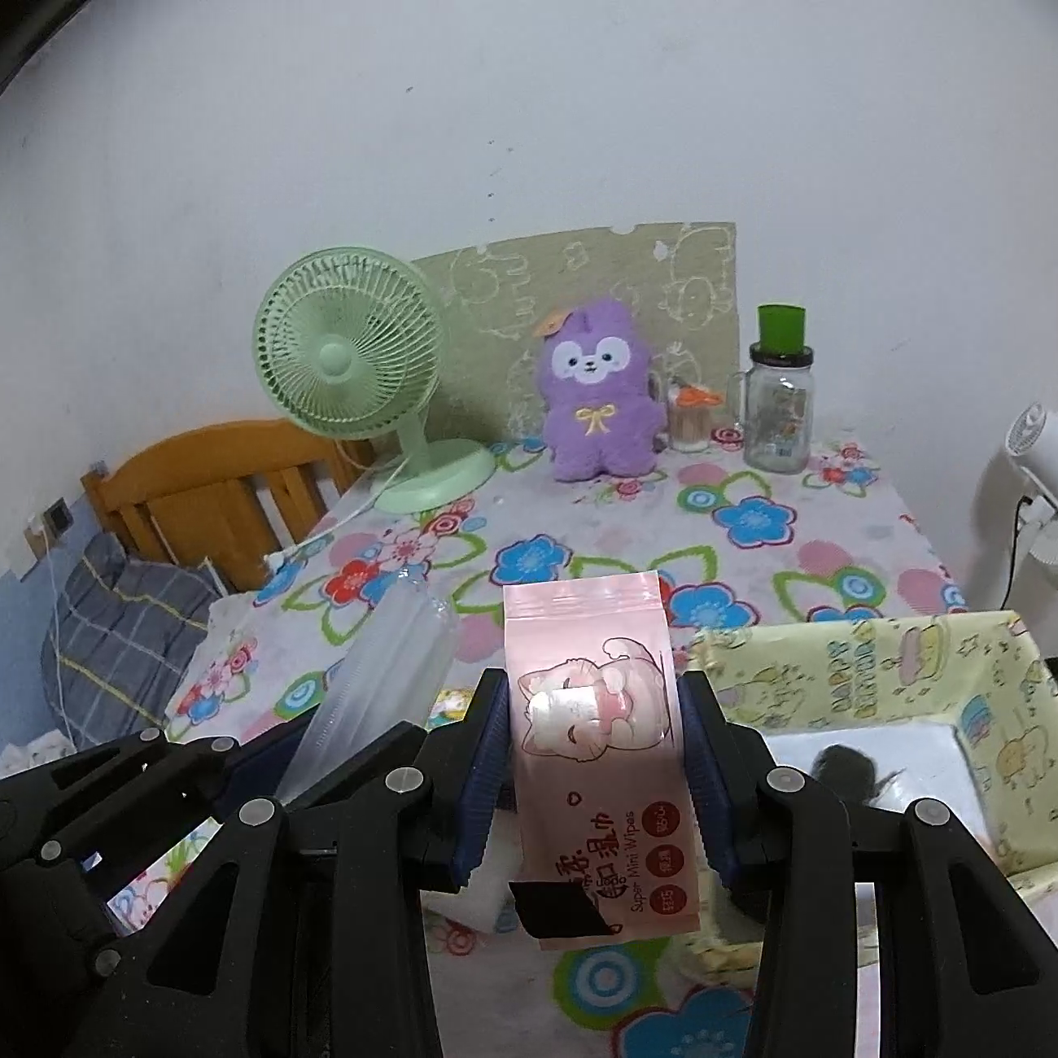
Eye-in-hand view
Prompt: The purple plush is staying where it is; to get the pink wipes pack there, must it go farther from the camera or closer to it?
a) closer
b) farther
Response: b) farther

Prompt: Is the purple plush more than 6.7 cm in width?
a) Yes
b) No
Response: a) Yes

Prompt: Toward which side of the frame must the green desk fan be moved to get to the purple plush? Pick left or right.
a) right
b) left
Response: a) right

